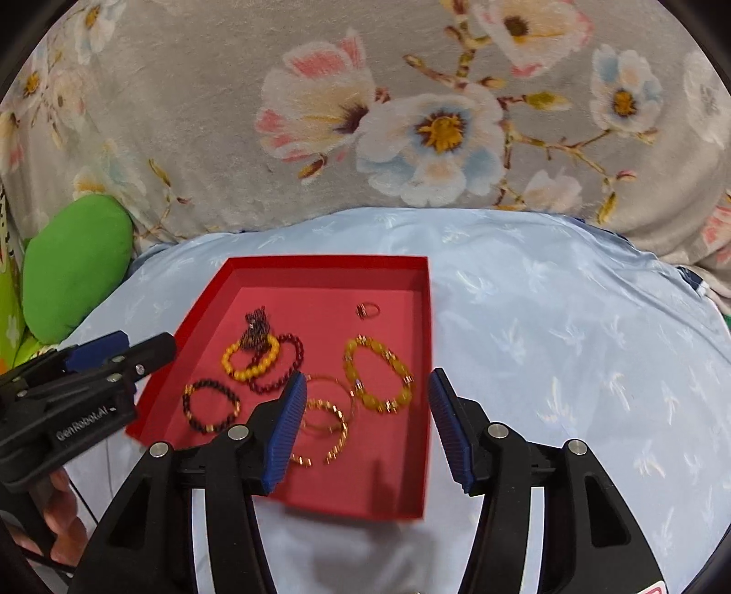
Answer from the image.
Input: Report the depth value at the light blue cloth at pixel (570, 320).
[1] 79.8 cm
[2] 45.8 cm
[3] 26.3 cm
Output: 3
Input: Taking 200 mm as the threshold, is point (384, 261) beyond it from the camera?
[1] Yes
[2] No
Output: 1
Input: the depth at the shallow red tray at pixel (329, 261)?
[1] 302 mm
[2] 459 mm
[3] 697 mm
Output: 1
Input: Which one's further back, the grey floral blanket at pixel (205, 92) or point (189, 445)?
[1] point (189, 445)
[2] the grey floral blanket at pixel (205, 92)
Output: 2
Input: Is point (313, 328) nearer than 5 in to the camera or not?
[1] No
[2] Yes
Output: 1
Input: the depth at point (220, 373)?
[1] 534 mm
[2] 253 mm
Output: 2
